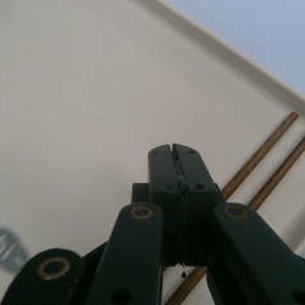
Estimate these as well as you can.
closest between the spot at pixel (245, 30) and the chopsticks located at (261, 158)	The chopsticks located at (261, 158).
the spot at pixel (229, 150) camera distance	16.4cm.
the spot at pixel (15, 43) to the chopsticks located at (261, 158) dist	18.9cm.
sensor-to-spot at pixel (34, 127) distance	18.1cm.
